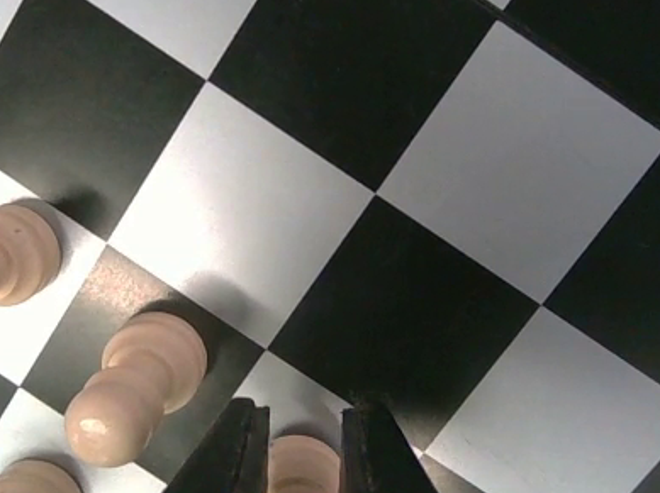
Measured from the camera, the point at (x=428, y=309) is 4.2 inches away.
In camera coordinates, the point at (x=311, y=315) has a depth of 4.3 inches.
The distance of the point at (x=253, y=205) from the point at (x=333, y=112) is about 0.8 inches.
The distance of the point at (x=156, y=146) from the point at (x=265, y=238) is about 0.9 inches.
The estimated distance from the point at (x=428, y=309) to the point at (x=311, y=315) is 0.7 inches.
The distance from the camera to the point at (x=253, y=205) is 4.2 inches.
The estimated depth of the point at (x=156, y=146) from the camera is 4.1 inches.
